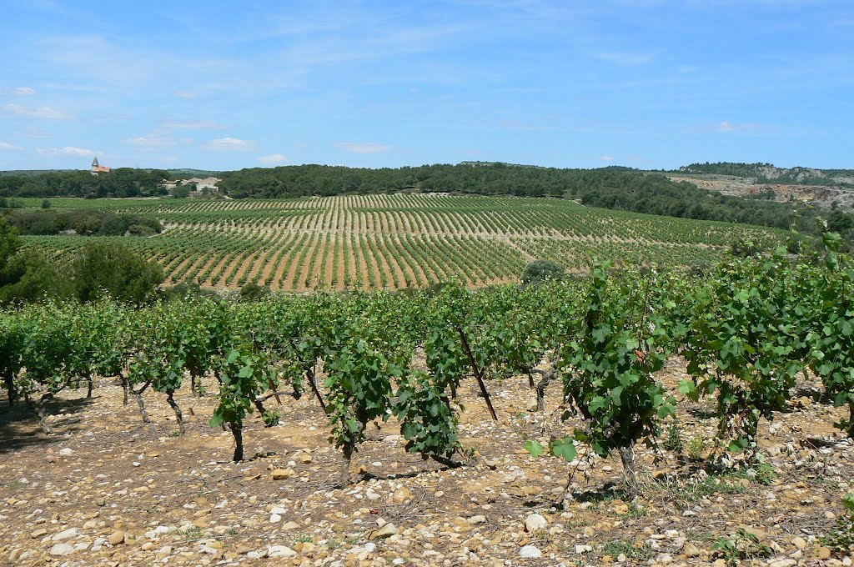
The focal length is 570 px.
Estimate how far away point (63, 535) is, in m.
6.129
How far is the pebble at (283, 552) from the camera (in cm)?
516.4
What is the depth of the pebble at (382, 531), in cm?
532.0
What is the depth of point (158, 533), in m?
6.021
